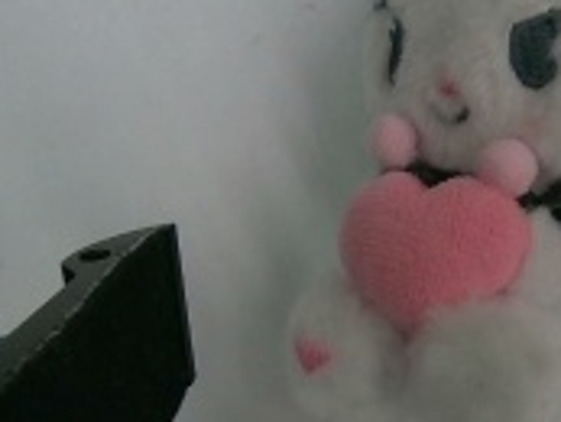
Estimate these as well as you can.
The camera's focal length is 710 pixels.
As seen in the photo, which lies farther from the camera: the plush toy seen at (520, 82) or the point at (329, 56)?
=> point at (329, 56)
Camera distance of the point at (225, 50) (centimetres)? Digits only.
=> 16.5
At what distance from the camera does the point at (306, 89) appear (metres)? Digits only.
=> 0.161
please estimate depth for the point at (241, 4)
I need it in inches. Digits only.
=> 6.6
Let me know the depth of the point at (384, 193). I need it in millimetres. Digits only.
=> 108
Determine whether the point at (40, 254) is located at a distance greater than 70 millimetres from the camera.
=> Yes.
